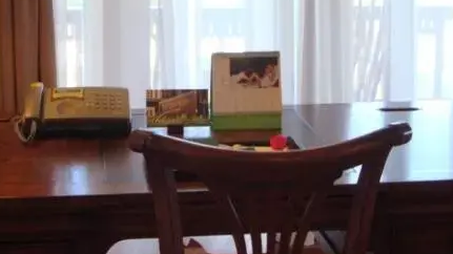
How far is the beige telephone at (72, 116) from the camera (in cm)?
234.4
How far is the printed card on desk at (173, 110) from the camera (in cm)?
239.1
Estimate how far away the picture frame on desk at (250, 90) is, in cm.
237.3
